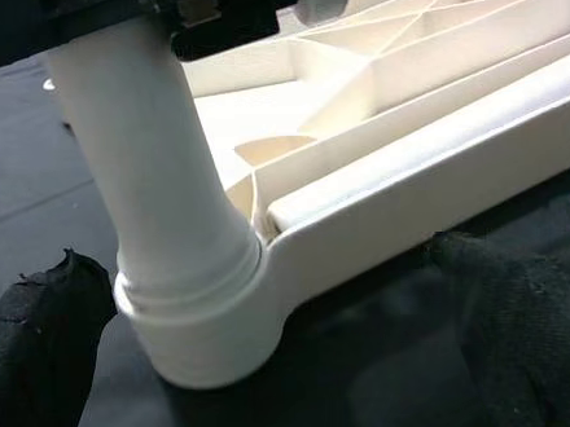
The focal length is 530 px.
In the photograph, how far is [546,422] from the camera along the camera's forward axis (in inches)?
2.89

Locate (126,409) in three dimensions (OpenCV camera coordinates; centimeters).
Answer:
(-5.3, 6.6, 17.6)

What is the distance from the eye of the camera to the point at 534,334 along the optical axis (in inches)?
2.98

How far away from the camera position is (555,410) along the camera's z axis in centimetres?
7.2

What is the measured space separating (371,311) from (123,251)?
90 mm

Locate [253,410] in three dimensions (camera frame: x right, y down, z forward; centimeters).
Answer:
(-1.0, 6.2, 16.7)

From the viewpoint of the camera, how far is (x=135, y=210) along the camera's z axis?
14.2 centimetres

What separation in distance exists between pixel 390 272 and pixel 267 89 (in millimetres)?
213

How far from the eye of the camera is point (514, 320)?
8.0cm

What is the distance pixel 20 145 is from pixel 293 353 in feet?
1.087

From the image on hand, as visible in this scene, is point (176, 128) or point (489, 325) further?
point (176, 128)

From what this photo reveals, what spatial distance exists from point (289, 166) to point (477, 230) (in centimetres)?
7.6

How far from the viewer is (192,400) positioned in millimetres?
175

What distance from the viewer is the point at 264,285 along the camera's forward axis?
0.544 feet

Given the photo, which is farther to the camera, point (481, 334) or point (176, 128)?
point (176, 128)

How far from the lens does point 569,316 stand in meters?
0.071

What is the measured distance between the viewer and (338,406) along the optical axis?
0.163 meters

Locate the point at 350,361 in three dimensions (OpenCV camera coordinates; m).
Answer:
(0.021, 0.048, 0.177)

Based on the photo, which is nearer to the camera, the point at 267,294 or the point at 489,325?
the point at 489,325

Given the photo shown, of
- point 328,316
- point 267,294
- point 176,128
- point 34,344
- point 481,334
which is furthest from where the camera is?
point 328,316

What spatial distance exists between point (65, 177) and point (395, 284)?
0.239 m

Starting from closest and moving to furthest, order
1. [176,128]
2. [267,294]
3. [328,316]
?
[176,128], [267,294], [328,316]

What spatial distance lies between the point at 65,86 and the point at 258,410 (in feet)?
0.363
